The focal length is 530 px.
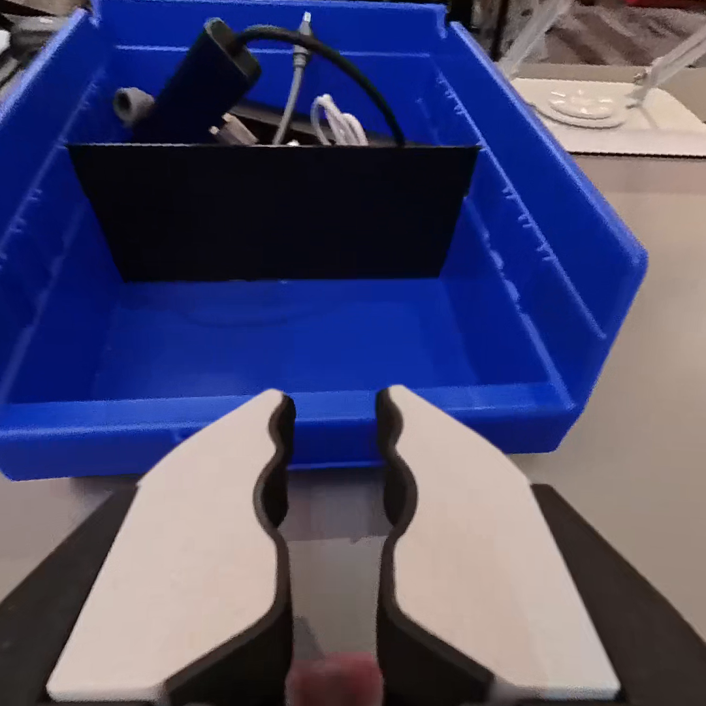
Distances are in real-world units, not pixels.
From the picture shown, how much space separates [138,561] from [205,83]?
24.7 cm

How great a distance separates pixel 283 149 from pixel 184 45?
0.16m

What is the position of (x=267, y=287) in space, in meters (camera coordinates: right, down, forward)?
(-0.050, -0.034, 0.312)

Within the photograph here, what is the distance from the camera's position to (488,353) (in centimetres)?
25.2

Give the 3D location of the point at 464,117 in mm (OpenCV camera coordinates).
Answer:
(58, -120, 303)

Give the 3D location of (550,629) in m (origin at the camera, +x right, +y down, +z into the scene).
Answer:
(0.026, 0.036, 0.064)

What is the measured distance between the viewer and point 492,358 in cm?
24.9

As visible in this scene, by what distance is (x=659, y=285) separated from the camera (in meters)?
0.34

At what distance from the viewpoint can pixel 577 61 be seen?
3004mm

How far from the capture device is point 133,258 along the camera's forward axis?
0.30 meters

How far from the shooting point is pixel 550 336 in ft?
0.67

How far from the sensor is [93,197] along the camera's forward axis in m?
0.27

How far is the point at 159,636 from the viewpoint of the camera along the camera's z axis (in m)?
0.06

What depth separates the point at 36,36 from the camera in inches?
20.65
